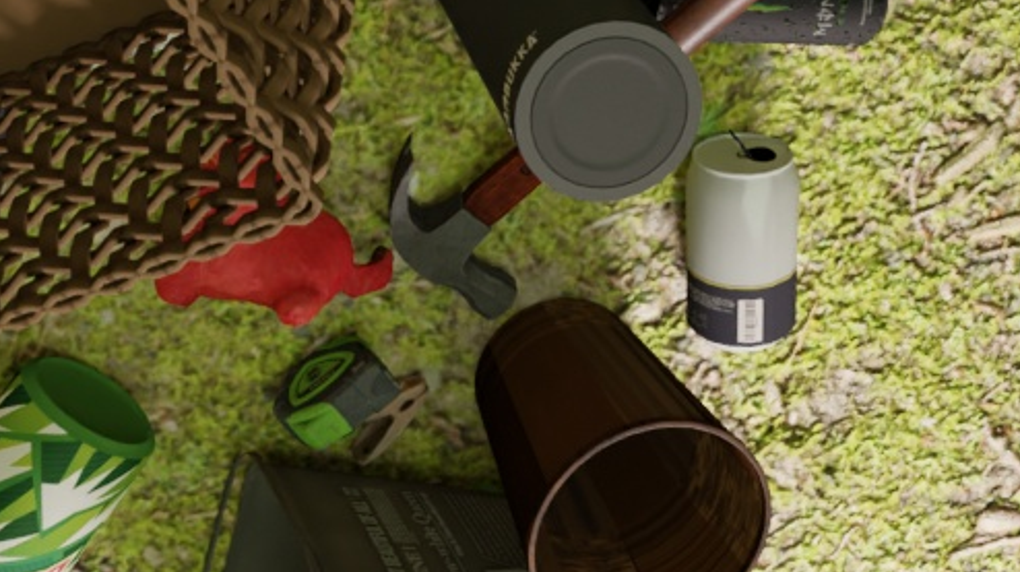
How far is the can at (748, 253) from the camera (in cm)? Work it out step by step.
Endpoints: (741, 133), (741, 347)
Physical size ≈ 12.3 cm
Size in the image = 347 - 133 = 214 px
Focal length ≈ 1890 px
Depth = focal length * physical size / size in the image = 1890 * 12.3 / 214 = 108.6 cm
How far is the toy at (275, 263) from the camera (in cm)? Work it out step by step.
Endpoints: (156, 291), (393, 261)
Physical size ≈ 12.5 cm
Size in the image = sqrt((393 - 156)^2 + (291 - 261)^2) = 239 px
Depth = focal length * physical size / size in the image = 1890 * 12.5 / 239 = 98.8 cm
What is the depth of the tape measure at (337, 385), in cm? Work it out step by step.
Endpoints: (289, 431), (376, 354)
Physical size ≈ 6.4 cm
Size in the image = sqrt((376 - 289)^2 + (431 - 354)^2) = 116 px
Depth = focal length * physical size / size in the image = 1890 * 6.4 / 116 = 104.3 cm
